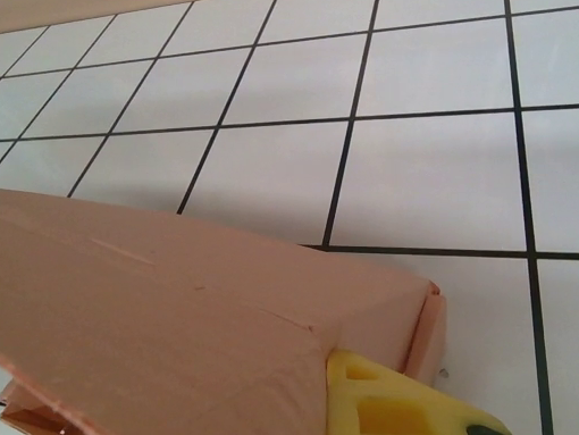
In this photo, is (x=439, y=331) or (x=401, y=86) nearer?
(x=439, y=331)

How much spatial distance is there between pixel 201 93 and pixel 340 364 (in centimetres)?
31.5

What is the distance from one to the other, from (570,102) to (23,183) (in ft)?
1.271

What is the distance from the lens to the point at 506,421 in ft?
0.541

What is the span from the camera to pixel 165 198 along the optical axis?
0.298 metres

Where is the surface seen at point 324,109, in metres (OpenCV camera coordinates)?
(0.024, -0.074, 0.306)

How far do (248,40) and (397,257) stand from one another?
26.0 centimetres

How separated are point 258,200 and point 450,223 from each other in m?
0.112

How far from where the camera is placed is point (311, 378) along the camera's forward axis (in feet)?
0.255

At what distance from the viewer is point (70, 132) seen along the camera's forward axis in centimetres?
38.4

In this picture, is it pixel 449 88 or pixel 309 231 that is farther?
pixel 449 88

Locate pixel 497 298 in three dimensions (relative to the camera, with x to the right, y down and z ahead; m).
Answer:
(0.092, 0.036, 0.194)

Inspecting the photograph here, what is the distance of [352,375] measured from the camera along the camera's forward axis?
0.266 feet

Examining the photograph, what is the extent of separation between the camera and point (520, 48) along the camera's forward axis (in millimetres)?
287

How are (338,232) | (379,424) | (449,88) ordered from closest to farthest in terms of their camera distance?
(379,424) → (338,232) → (449,88)

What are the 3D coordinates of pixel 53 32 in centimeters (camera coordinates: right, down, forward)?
(-27.3, -21.5, 52.9)

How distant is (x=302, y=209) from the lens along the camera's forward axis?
0.258 metres

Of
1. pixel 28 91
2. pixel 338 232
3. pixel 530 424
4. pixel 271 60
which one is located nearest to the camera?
pixel 530 424

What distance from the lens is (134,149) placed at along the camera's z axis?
342 mm

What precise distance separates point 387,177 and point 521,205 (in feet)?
0.236

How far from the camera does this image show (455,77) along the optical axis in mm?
287

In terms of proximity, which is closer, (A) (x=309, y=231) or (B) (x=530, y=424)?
(B) (x=530, y=424)

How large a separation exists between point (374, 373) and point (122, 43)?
1.537ft
